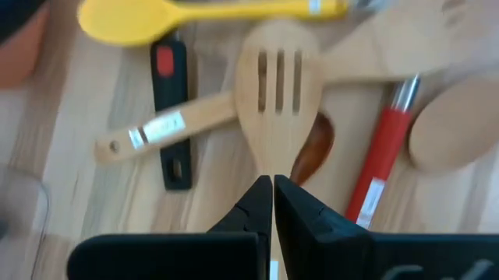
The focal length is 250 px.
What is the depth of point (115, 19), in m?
0.176
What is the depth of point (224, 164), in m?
0.212
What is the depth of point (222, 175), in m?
0.212
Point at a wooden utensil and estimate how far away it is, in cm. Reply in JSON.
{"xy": [454, 132], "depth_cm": 20.3}
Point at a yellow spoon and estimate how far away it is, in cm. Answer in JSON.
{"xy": [123, 22], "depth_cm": 17.6}
